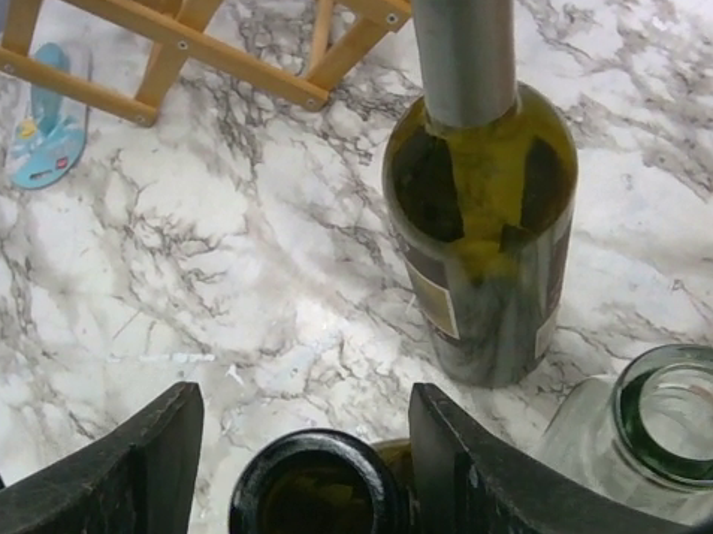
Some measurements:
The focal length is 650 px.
Suppose the photo fades out column by column, beginning on the left. Is the bottle seen at (x=479, y=151) gone before the middle of the picture? No.
Panning which way, right or left, would be a mistake if you want the bottle seen at (x=479, y=151) centred in the shot? Left.
A vertical line starts at the photo's centre and slides sideways. To reach a side edge without ever crossing the wooden wine rack seen at (x=180, y=24), which way should it slide, left or right? Right.
